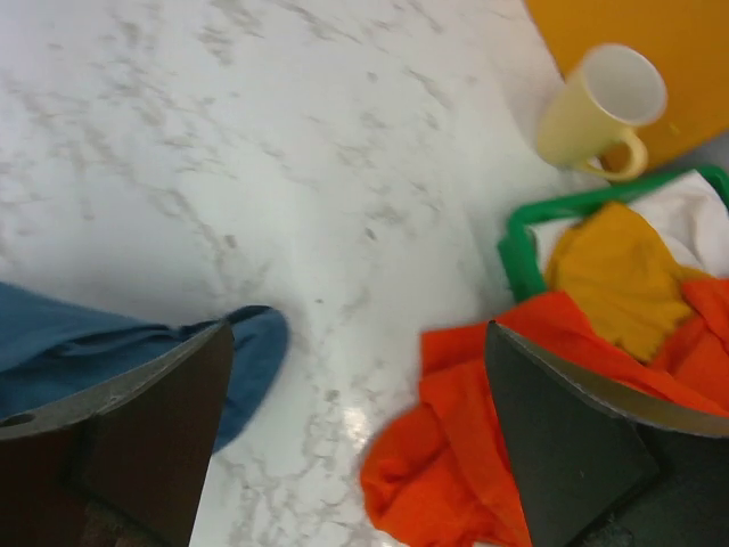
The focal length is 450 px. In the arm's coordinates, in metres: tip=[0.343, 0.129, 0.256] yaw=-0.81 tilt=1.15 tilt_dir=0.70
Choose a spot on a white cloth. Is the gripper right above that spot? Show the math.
White cloth: pixel (687, 213)
Where the gripper would land: (318, 378)
Gap right in the image: about 0.347 m
Gap up in the image: about 0.151 m
Image right, in the arm's axes = (cos(yaw), sin(yaw)) = (cos(-0.81), sin(-0.81)) = (0.689, -0.724)
Image up, in the arm's axes = (-sin(yaw), cos(yaw)) = (0.724, 0.689)
Move = gap right * image right + gap up * image up = 0.347 * (0.689, -0.724) + 0.151 * (0.724, 0.689) = (0.348, -0.147) m
New position = tip + move = (0.343, 0.129) + (0.348, -0.147) = (0.691, -0.018) m
Distance to move = sqrt(0.348^2 + (-0.147)^2) = 0.378 m
Lined up (within 0.02 m)? 0.378 >= 0.02, so no
